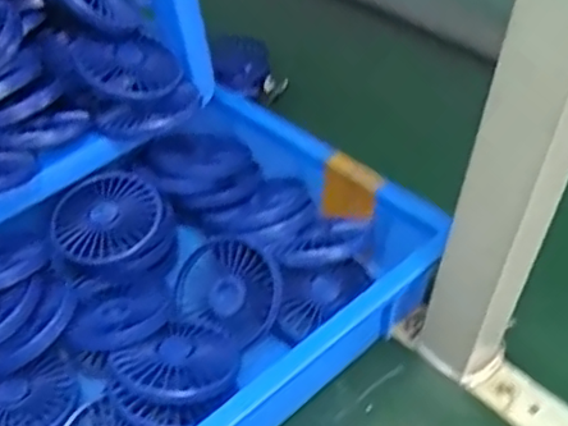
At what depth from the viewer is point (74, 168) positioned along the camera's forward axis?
0.552 metres

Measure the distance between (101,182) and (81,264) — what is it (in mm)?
75

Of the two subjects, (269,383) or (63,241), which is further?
(63,241)

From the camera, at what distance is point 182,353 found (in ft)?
1.557

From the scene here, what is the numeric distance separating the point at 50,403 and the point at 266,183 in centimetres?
24.7

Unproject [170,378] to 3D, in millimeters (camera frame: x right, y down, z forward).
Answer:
(-74, 108, 461)

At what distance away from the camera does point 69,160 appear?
54.5 centimetres

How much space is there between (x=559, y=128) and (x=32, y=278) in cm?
34.3

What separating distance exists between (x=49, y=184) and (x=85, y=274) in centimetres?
7.4

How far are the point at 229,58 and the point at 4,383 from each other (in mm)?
471

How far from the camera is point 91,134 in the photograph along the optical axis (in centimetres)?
55.8

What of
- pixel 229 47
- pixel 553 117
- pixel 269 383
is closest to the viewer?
pixel 553 117

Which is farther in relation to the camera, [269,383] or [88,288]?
[88,288]

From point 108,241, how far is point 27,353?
11.1 centimetres

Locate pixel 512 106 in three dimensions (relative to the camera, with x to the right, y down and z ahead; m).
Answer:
(0.112, -0.052, 0.375)

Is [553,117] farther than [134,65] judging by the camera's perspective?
No

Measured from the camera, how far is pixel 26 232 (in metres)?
0.550

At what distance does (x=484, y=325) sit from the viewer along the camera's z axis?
47.7cm

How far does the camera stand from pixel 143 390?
44.7 centimetres

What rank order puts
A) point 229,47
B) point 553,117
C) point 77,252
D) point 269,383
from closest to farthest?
1. point 553,117
2. point 269,383
3. point 77,252
4. point 229,47

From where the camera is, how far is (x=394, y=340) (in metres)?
0.532

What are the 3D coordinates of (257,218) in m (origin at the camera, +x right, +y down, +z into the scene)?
(-0.021, 0.004, 0.546)

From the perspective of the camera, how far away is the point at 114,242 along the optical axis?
53.7 centimetres
